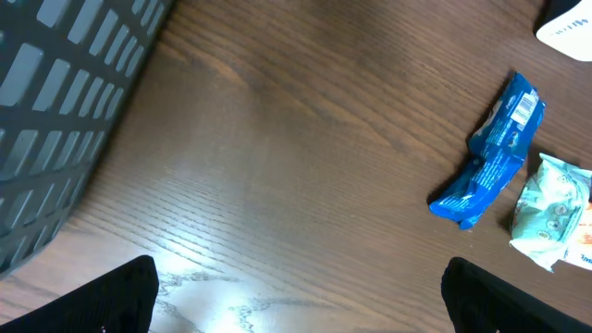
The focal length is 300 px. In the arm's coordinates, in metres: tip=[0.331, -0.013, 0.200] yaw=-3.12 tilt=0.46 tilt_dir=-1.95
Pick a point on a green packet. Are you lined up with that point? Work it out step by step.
Green packet: pixel (551, 230)
Going straight down, the gripper lands at: (256, 194)
Offset right in the image ≈ 0.307 m
Offset up in the image ≈ -0.039 m
Image right, in the arm's axes = (cos(yaw), sin(yaw)) = (cos(-3.12), sin(-3.12)) = (-1.000, -0.022)
Image up, in the arm's axes = (-sin(yaw), cos(yaw)) = (0.022, -1.000)
Move = offset right × image right + offset up × image up = 0.307 × (-1.000, -0.022) + (-0.039) × (0.022, -1.000) = (-0.308, 0.032) m
New position = tip + move = (0.331, -0.013) + (-0.308, 0.032) = (0.023, 0.019) m
Distance to move = √((-0.308)² + 0.032²) = 0.310 m
Lined up (within 0.02 m)? 0.310 ≥ 0.02, so no
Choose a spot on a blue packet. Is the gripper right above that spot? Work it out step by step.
Blue packet: pixel (500, 141)
Going straight down, the gripper lands at: (256, 194)
Offset right in the image ≈ 0.239 m
Offset up in the image ≈ 0.054 m
Image right, in the arm's axes = (cos(yaw), sin(yaw)) = (cos(-3.12), sin(-3.12)) = (-1.000, -0.022)
Image up, in the arm's axes = (-sin(yaw), cos(yaw)) = (0.022, -1.000)
Move = offset right × image right + offset up × image up = 0.239 × (-1.000, -0.022) + 0.054 × (0.022, -1.000) = (-0.238, -0.059) m
New position = tip + move = (0.331, -0.013) + (-0.238, -0.059) = (0.093, -0.072) m
Distance to move = √((-0.238)² + (-0.059)²) = 0.245 m
Lined up (within 0.02 m)? 0.245 ≥ 0.02, so no
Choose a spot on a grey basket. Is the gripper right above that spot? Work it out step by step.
Grey basket: pixel (77, 42)
Going straight down, the gripper lands at: (256, 194)
Offset right in the image ≈ -0.106 m
Offset up in the image ≈ 0.100 m
Image right, in the arm's axes = (cos(yaw), sin(yaw)) = (cos(-3.12), sin(-3.12)) = (-1.000, -0.022)
Image up, in the arm's axes = (-sin(yaw), cos(yaw)) = (0.022, -1.000)
Move = offset right × image right + offset up × image up = -0.106 × (-1.000, -0.022) + 0.100 × (0.022, -1.000) = (0.108, -0.098) m
New position = tip + move = (0.331, -0.013) + (0.108, -0.098) = (0.439, -0.111) m
Distance to move = √(0.108² + (-0.098)²) = 0.146 m
Lined up (within 0.02 m)? 0.146 ≥ 0.02, so no
